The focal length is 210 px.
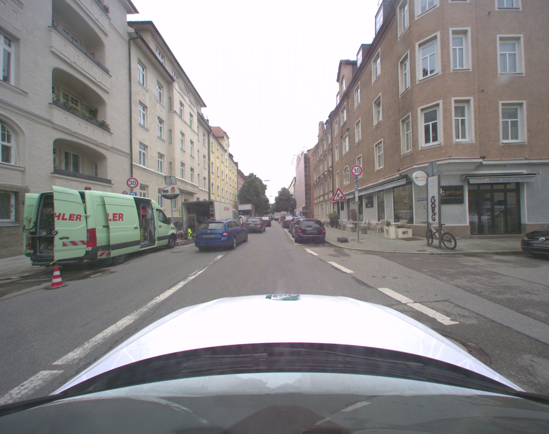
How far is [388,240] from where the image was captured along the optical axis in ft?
36.4

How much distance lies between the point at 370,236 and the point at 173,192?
12.6 m

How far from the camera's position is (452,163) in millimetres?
9921

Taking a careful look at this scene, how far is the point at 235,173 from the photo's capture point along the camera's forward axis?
60.0 m

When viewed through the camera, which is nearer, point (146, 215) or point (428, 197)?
point (428, 197)

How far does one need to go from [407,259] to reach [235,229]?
7462mm

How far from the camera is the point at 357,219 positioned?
20447 mm

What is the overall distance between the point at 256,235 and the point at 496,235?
46.1ft

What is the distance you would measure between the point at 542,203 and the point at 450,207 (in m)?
4.64

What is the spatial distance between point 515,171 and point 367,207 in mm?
8916

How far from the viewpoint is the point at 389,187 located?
13921 mm

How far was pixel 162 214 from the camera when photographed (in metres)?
10.6

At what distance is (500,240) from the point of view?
956 centimetres

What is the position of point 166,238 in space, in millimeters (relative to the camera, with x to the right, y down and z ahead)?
(-5404, 1045, 10759)

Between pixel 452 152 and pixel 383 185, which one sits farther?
pixel 383 185

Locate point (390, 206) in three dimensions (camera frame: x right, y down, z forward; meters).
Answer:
(8.07, -0.71, 14.35)

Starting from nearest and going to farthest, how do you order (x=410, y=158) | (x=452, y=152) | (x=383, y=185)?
(x=452, y=152) → (x=410, y=158) → (x=383, y=185)

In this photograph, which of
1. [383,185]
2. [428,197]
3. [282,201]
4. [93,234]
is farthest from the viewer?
[282,201]

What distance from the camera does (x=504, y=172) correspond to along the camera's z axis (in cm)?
1037

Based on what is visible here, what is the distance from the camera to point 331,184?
3045 cm

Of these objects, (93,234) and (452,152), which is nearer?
(93,234)

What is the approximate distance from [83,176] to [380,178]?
1943 centimetres

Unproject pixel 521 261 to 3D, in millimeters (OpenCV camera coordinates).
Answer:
(7460, 1312, 6163)
